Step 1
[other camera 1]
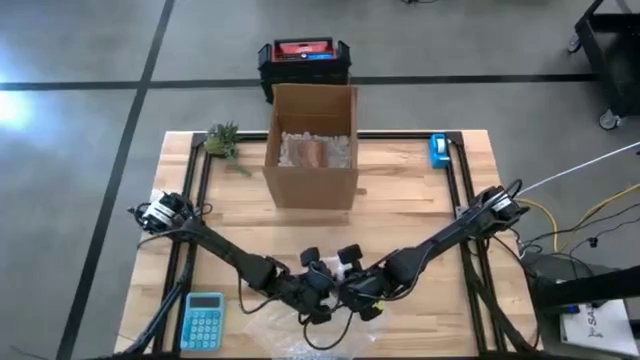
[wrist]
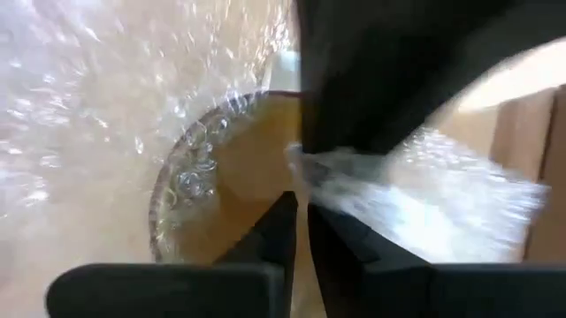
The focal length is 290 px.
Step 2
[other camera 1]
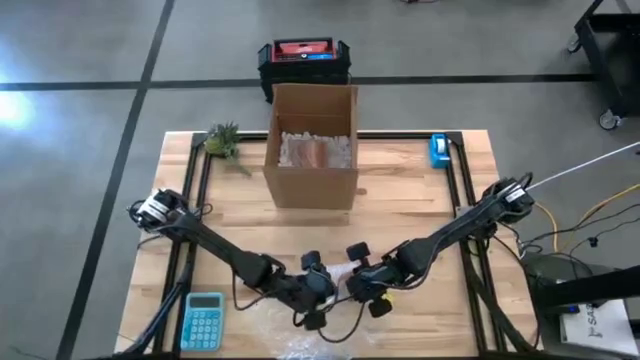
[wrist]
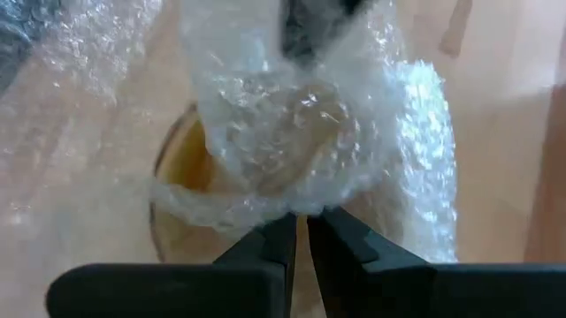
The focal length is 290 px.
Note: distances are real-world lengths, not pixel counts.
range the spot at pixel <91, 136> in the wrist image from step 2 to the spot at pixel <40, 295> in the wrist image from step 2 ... 8.7 centimetres
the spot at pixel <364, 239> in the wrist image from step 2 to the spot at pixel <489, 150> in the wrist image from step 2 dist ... 18.6 centimetres
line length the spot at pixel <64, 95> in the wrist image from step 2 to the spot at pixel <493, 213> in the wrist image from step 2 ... 28.2 centimetres
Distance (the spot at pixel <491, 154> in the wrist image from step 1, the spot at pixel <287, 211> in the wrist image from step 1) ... 23.2 centimetres
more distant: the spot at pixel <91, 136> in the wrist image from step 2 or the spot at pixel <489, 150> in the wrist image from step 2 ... the spot at pixel <489, 150> in the wrist image from step 2
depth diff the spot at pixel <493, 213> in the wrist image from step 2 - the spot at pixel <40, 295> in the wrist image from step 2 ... 5.0 centimetres
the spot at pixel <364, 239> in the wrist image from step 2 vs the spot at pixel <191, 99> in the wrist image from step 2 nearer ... the spot at pixel <364, 239> in the wrist image from step 2
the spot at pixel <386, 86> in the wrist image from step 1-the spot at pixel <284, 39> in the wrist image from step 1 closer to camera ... the spot at pixel <386, 86> in the wrist image from step 1
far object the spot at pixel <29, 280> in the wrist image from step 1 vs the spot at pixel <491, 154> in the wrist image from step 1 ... the spot at pixel <491, 154> in the wrist image from step 1
